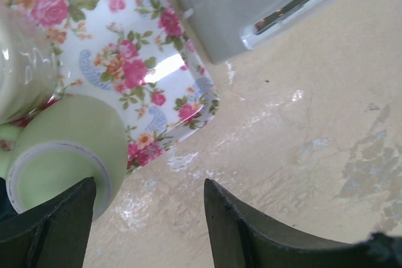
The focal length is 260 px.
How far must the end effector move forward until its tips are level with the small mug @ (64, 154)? Looking down the gripper's axis, the fingertips are behind the small mug @ (64, 154) by 1.2 centimeters.
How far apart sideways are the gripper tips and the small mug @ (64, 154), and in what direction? To line the gripper up with the small mug @ (64, 154), it needs to move 4.9 centimeters to the left.
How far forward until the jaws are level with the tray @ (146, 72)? Moving straight along its axis, the tool tip reaches the level of the tray @ (146, 72) after 12.3 centimeters.
